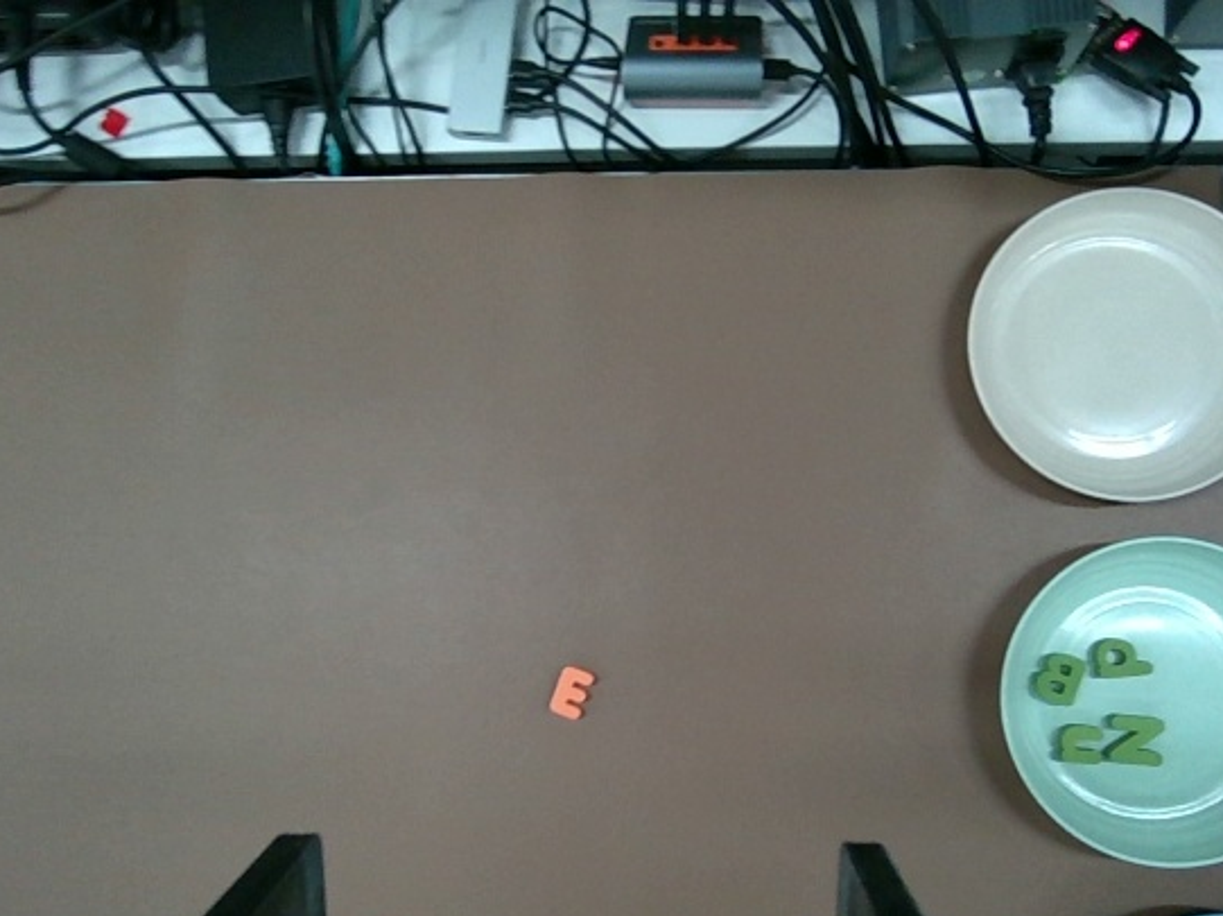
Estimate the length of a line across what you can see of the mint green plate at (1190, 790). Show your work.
Physical span ≈ 19.6 cm
Edges: (1171, 539), (1171, 865)
Apparent span = 865 − 539 = 326 px
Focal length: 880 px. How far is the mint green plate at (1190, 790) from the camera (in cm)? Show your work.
Distance = focal length × physical span / apparent span = 880 × 19.6 / 326 = 52.9 cm
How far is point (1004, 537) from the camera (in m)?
0.561
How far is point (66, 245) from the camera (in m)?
0.616
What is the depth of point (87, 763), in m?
0.593
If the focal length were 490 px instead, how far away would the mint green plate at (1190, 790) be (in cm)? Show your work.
Distance = focal length × physical span / apparent span = 490 × 19.6 / 326 = 29.5 cm
